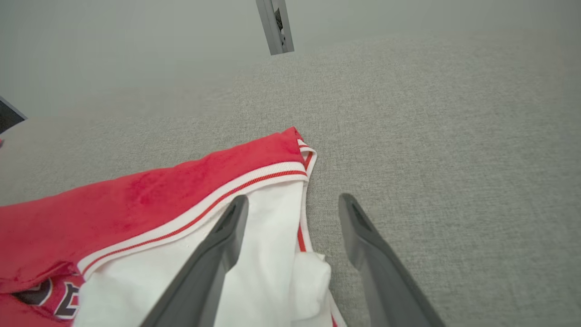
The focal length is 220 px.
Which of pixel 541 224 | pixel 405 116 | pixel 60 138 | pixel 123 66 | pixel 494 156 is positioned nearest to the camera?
pixel 541 224

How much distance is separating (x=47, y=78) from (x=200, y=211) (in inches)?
37.05

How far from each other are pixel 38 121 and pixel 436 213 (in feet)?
2.035

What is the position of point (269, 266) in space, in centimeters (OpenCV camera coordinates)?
(-1.1, 5.6, 12.0)

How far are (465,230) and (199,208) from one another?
15.9 cm

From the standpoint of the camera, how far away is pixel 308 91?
245 millimetres

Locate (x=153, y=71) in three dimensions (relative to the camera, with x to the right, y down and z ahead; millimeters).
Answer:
(-408, -271, 664)

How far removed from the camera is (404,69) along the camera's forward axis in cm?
24.2

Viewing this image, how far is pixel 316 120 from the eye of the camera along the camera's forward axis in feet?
0.678

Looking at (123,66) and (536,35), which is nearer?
(536,35)

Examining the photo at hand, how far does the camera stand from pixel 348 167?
0.537ft

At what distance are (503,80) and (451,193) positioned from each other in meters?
0.152

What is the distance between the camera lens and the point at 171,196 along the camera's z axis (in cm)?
16.1

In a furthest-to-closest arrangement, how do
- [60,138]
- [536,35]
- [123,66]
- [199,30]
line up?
[123,66], [199,30], [60,138], [536,35]

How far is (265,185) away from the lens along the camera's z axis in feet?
0.492

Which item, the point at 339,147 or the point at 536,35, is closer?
the point at 339,147

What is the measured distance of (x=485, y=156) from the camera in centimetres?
15.0

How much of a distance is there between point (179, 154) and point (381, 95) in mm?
201

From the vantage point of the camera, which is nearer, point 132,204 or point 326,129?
point 132,204

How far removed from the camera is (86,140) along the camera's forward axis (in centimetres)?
28.1

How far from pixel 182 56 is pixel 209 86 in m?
0.424

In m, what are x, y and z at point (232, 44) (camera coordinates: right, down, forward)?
(-0.158, -0.318, 0.608)

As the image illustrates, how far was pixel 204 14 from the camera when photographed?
0.554 m
